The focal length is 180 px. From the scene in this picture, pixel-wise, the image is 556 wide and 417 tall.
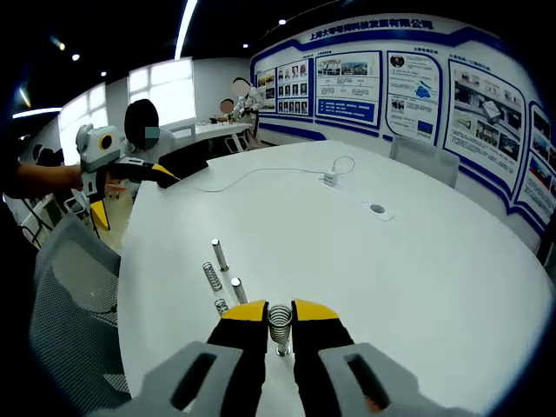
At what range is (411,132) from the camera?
4.819 feet

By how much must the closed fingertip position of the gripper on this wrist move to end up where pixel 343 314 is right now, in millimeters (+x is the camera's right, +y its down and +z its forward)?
(79, 70, 82)

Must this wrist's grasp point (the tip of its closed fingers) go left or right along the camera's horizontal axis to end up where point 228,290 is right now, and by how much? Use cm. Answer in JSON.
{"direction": "left", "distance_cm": 8.1}

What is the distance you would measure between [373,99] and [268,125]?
8.964 ft

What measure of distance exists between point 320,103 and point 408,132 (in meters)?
1.469

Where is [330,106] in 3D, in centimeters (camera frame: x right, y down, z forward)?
(72.8, -160.2, 228.5)

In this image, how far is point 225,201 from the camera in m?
0.457

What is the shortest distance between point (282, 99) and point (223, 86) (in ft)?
5.843

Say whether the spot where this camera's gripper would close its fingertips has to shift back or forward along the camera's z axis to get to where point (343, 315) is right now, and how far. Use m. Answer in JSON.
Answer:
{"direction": "forward", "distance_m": 0.081}

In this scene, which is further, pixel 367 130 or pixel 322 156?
pixel 367 130

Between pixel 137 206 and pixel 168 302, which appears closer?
pixel 168 302

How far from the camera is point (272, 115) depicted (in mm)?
3624

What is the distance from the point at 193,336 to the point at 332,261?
0.239 metres

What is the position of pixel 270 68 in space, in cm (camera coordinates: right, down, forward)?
(-22.2, -313.9, 297.7)

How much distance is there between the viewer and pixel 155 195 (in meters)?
0.518

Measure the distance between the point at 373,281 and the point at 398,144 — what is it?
90.2 cm

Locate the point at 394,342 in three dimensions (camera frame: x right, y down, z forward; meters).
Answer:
(0.147, 0.164, 0.159)

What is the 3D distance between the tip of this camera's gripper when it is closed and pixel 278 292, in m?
0.128

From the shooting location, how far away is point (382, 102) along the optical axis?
5.250ft

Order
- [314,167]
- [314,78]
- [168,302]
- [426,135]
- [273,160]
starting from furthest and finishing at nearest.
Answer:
[314,78] > [426,135] > [273,160] > [314,167] > [168,302]

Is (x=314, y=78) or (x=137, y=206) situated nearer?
(x=137, y=206)

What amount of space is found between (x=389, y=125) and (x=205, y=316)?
2.322m

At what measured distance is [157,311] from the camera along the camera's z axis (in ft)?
0.651

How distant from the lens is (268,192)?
1.625 feet

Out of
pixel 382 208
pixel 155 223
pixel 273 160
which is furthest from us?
pixel 273 160

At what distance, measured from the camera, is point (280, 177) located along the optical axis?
58.3 centimetres

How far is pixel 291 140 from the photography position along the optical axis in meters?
3.414
